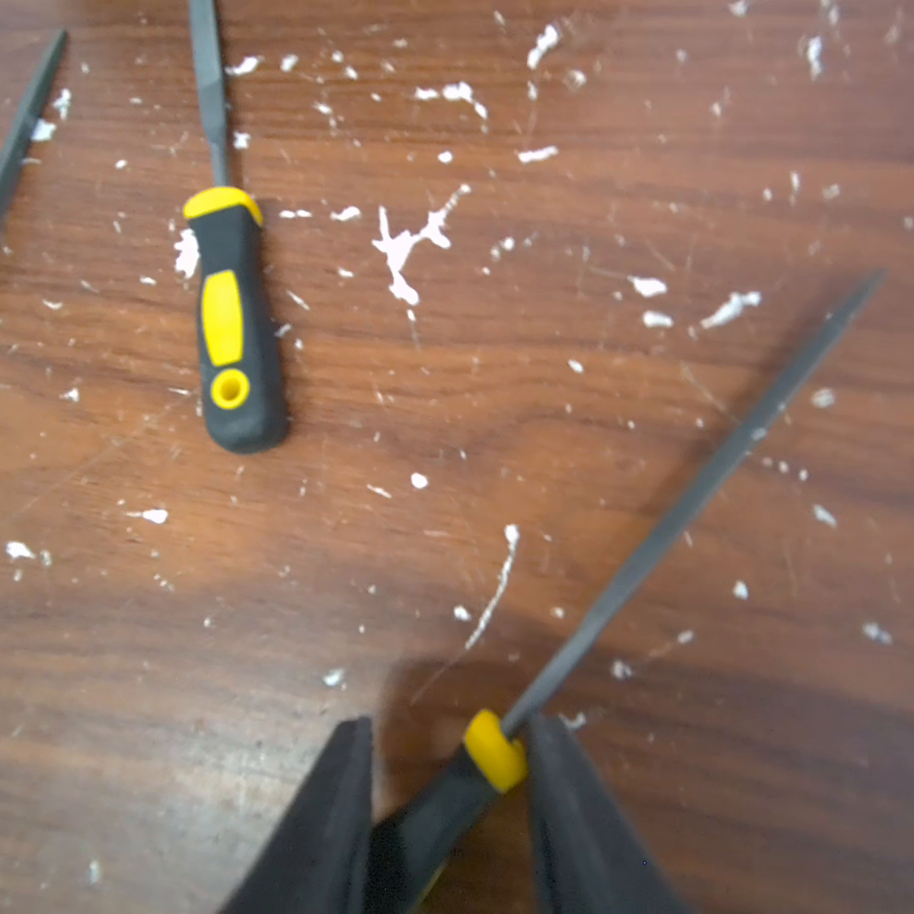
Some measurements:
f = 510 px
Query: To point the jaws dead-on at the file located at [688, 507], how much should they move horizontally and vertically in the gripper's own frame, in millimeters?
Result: right by 57 mm, up by 30 mm
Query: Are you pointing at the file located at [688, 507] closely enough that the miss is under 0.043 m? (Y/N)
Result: N
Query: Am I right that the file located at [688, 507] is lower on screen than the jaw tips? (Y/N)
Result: N
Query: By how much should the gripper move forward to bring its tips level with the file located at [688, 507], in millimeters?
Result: 32 mm
